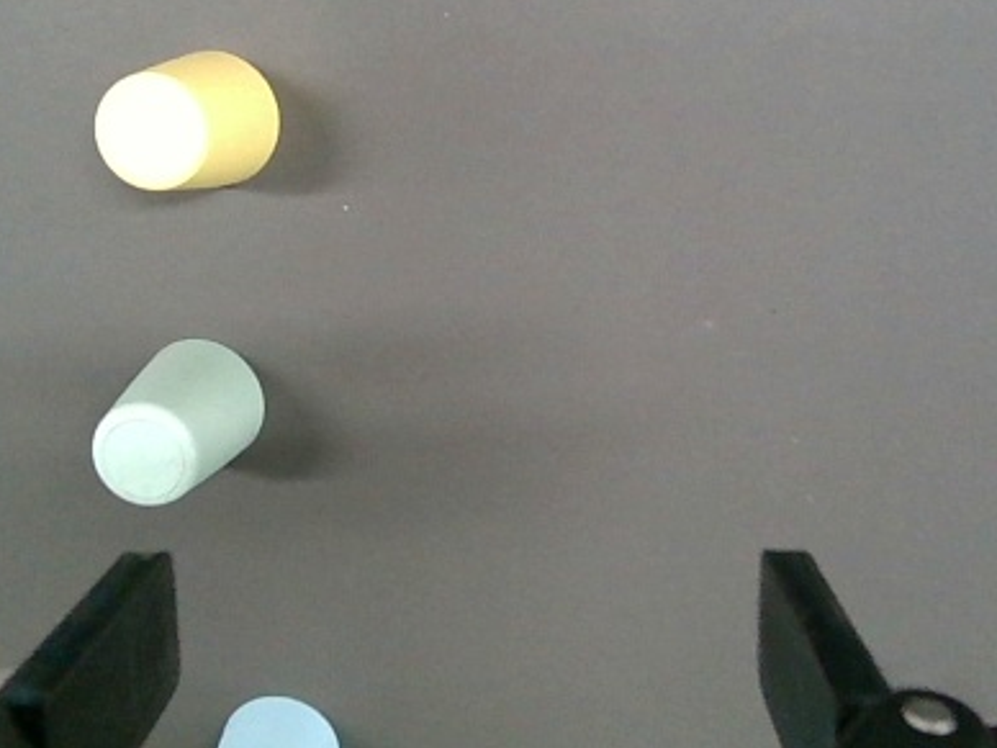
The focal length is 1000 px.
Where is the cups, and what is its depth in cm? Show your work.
Pixel: (178, 422)
Endpoints: (111, 492), (242, 361)
Size in the image = √((242 - 111)² + (492 - 361)²) = 185 px
Real size ≈ 10.2 cm
Distance = focal length × real size / size in the image = 1000 × 10.2 / 185 = 55.1 cm
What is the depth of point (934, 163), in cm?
54.7
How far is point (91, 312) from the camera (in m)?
0.586
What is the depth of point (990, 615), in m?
0.598
